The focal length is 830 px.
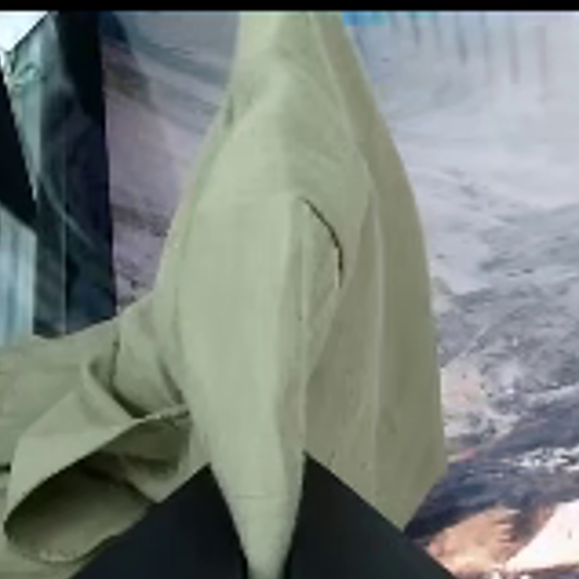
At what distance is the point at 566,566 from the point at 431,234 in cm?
25.0

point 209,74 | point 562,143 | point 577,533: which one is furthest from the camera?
point 209,74

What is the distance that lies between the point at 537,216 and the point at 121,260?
0.333m

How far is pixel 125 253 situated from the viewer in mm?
704

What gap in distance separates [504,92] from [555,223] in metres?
0.162

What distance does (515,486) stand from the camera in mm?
483

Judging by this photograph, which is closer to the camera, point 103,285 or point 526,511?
point 526,511

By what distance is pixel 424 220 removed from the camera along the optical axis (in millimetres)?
613

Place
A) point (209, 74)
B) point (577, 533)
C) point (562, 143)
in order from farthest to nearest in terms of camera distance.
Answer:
point (209, 74) > point (562, 143) > point (577, 533)

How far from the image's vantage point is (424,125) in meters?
0.688

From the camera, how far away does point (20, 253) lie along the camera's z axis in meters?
0.750

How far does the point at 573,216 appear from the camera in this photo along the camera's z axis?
0.570 meters

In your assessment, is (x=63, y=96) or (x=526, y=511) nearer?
(x=526, y=511)

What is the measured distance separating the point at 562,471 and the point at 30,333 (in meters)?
0.420

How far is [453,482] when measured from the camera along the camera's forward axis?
0.494m

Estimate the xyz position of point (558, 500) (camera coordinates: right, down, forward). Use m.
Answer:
(0.152, 0.120, 0.470)

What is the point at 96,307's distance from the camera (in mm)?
675

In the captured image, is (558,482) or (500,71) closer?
(558,482)

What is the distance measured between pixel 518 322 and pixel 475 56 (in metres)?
0.300

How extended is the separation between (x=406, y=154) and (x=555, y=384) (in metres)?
0.243

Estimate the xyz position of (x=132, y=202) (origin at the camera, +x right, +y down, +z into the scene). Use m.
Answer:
(-0.141, -0.078, 0.753)

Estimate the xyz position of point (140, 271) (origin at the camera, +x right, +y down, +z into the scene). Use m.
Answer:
(-0.122, -0.015, 0.683)

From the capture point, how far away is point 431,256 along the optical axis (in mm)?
588
